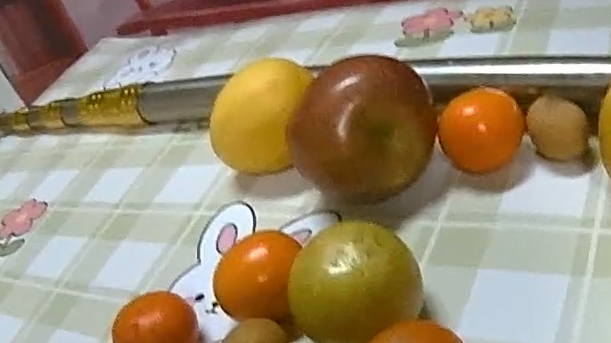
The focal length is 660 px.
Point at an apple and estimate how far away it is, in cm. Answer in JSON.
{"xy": [363, 129], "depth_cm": 26.1}
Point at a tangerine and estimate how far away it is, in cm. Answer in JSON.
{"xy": [480, 126], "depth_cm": 26.1}
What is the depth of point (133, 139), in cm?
43.7
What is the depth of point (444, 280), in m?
0.246
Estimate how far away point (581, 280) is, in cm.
21.9
